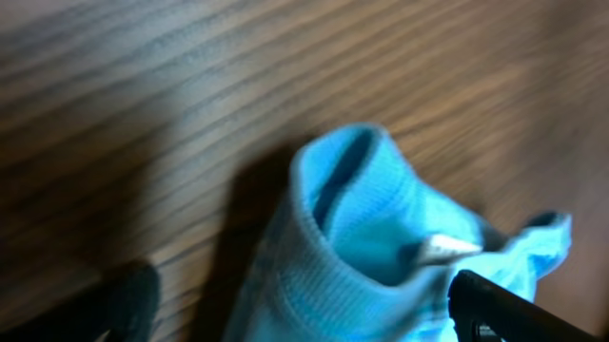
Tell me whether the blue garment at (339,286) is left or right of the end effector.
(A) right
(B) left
A
